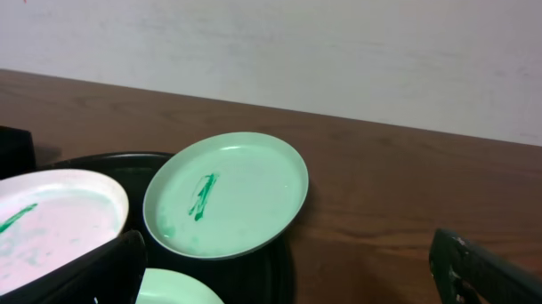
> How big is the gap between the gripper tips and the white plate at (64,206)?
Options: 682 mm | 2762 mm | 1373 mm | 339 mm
339 mm
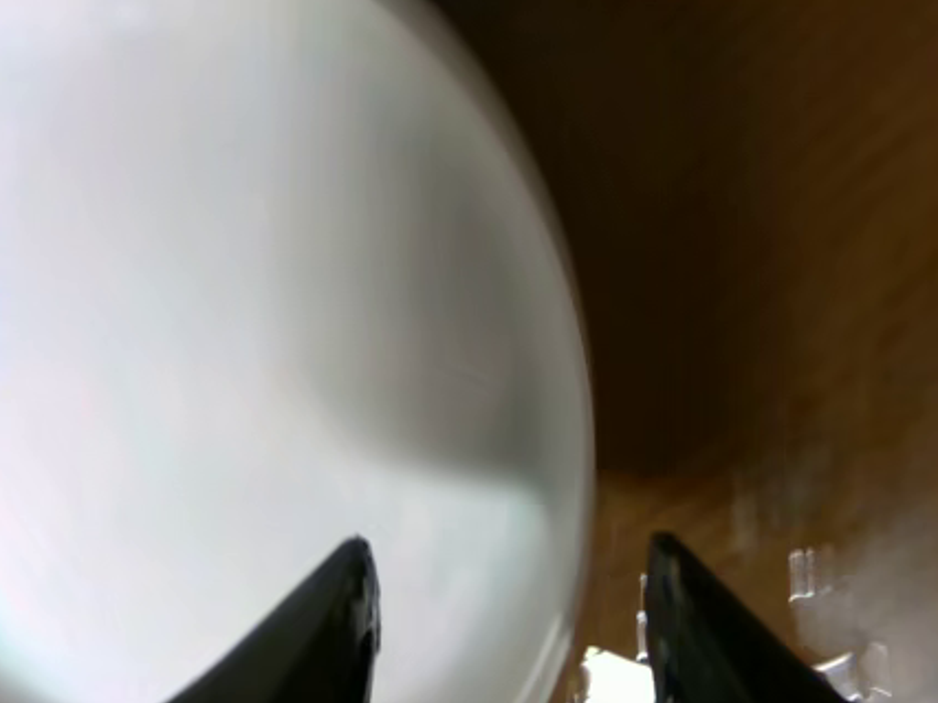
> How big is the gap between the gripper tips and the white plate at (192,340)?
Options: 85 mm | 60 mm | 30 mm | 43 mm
85 mm
